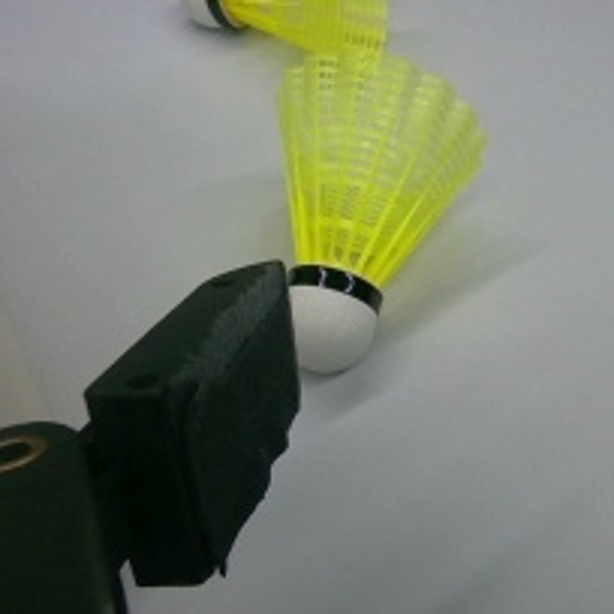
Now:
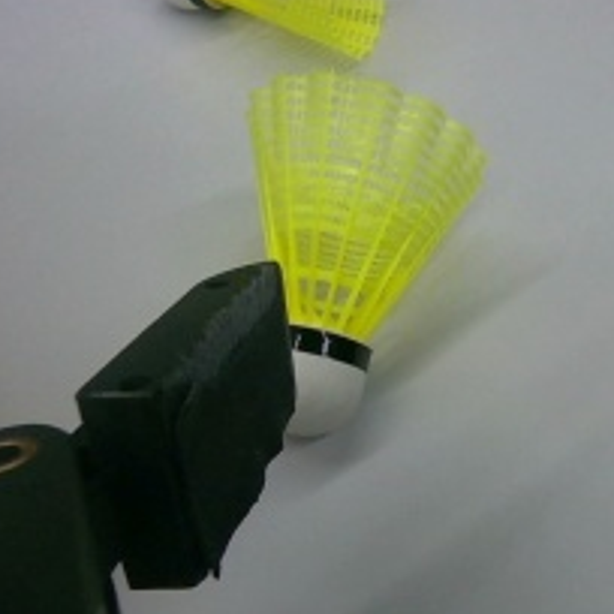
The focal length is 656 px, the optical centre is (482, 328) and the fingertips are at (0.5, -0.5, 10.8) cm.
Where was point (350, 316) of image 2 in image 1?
[366, 262]
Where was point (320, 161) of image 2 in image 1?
[347, 125]
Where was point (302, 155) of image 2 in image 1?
[331, 120]
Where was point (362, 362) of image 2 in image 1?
[375, 305]
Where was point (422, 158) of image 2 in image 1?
[435, 129]
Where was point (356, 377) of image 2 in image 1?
[369, 317]
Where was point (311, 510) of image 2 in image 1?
[327, 440]
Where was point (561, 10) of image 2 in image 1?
[541, 48]
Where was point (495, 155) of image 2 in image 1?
[493, 139]
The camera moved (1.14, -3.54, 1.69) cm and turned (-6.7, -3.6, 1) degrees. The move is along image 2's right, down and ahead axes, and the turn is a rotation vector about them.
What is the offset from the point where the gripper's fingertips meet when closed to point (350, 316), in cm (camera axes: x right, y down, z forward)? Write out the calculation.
In image 1: (366, 262)
Lens distortion: small
Without the rotation = (366, 262) rotated by (6.7, 3.6, -1) degrees = (405, 186)
Disparity in y = 186 - 316 = -130 px
Pixels from centre = 186 - 328 = -142 px
Depth = (focal length × move down - pixels from centre × move ahead) / disparity = (656 × (-3.54) - (-142) × 1.69) / (-130) = (-2322.24 - (-239.98)) / (-130) = -2082.26 / (-130) = 16.0 cm
Right of the camera = (x - centre x) × depth / focal length = (350 - 482) × 16.0 / 656 = -3.2 cm
Down from the camera = (y - centre y) × depth / focal length = (316 - 328) × 16.0 / 656 = -0.3 cm
Offset = (right, down, depth) - fingertips = (-3.2, -0.3, 16.0) - (0.5, -0.5, 10.8) = (-3.7, 0.2, 5.2) cm
Would closing now pinch that exact spot? no
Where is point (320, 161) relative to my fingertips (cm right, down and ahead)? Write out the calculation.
In image 1: (347, 125)
Lens distortion: small
Without the rotation = (347, 125) rotated by (6.7, 3.6, -1) degrees = (380, 42)
Disparity in y = 42 - 161 = -119 px
Pixels from centre = 42 - 328 = -286 px
Depth = (focal length × move down - pixels from centre × move ahead) / disparity = (656 × (-3.54) - (-286) × 1.69) / (-119) = (-2322.24 - (-483.34)) / (-119) = -1838.9 / (-119) = 15.5 cm
Right of the camera = (x - centre x) × depth / focal length = (320 - 482) × 15.5 / 656 = -3.8 cm
Down from the camera = (y - centre y) × depth / focal length = (161 - 328) × 15.5 / 656 = -3.9 cm
Offset = (right, down, depth) - fingertips = (-3.8, -3.9, 15.5) - (0.5, -0.5, 10.8) = (-4.3, -3.4, 4.7) cm
Would closing now pinch that exact spot? no
